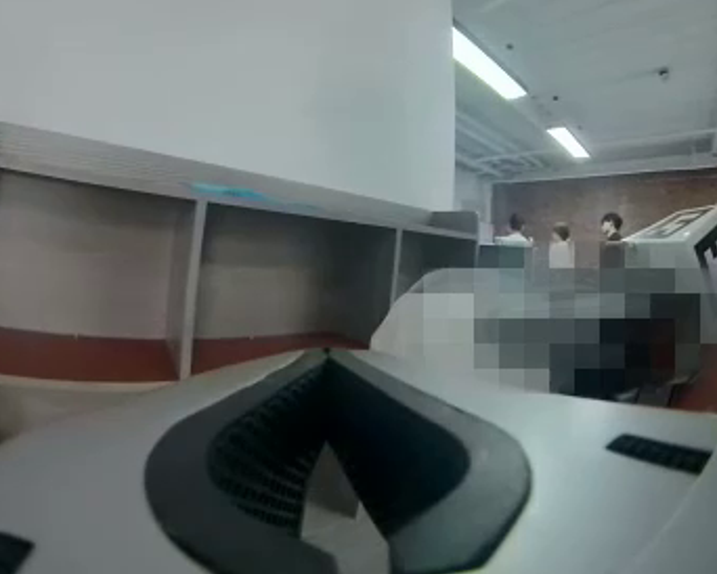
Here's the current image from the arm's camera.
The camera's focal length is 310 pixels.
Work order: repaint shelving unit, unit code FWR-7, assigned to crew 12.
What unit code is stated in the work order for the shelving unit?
FWR-7
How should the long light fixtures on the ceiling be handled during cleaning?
Switch them off first and wipe gently
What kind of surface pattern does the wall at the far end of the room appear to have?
A brick pattern
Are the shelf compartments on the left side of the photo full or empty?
The shelf compartments on the left are empty.
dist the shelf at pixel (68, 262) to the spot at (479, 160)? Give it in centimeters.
477.0
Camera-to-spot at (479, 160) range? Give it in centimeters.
420.4
